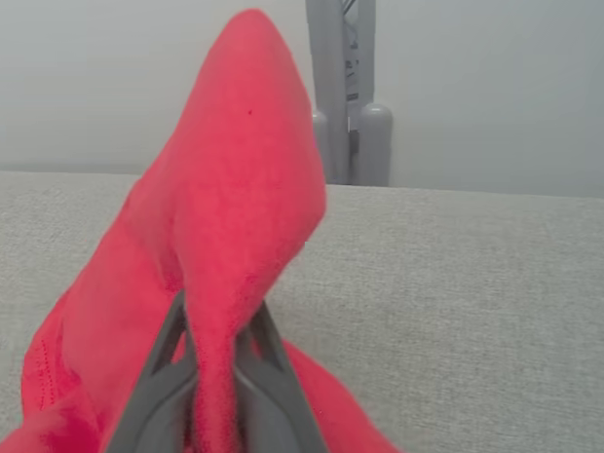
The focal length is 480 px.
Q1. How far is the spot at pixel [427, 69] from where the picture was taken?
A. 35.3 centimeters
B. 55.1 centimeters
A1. B. 55.1 centimeters

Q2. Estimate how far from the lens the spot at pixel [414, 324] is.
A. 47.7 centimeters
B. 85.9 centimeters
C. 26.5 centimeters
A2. C. 26.5 centimeters

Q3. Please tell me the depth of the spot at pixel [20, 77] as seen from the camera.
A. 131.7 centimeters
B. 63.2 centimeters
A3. B. 63.2 centimeters

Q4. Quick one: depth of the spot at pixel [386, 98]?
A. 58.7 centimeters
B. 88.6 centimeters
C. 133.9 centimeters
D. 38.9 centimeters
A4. A. 58.7 centimeters

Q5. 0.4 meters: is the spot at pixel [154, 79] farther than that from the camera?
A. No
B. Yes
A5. B. Yes

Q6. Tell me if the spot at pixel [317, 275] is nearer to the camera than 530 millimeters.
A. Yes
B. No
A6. A. Yes

